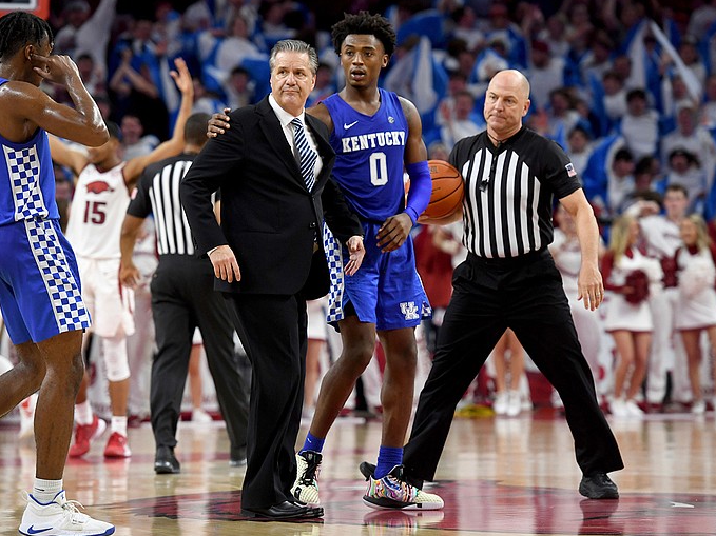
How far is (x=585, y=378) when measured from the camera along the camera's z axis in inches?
493

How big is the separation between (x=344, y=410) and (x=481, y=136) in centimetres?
1217

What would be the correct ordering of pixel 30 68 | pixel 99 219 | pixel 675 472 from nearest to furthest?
pixel 30 68 < pixel 675 472 < pixel 99 219

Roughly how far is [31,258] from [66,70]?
0.86 metres

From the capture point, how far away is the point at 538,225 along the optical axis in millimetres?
12573

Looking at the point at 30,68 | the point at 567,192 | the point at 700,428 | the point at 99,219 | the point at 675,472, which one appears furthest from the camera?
the point at 700,428

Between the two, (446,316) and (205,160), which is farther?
(446,316)

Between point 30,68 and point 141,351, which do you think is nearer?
point 30,68

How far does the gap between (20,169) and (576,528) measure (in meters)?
2.92

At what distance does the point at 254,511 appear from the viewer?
10.7 metres

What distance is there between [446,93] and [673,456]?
16405 millimetres

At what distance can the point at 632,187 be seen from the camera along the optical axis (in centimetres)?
3090

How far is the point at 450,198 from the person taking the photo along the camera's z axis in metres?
12.7

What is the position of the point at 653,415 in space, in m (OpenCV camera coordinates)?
(3.17, 1.58, 24.75)

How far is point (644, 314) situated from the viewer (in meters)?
25.2

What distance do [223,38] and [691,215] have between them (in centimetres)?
762

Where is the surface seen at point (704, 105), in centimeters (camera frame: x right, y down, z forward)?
(510, -239, 3396)

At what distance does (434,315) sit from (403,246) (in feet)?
44.4

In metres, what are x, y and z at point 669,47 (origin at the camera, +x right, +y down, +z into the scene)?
(4.58, -3.25, 34.02)

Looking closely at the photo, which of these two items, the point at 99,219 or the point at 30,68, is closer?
the point at 30,68

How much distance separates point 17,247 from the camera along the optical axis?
9.87m

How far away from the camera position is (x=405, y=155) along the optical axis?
1224 cm

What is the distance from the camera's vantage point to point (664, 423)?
2250cm
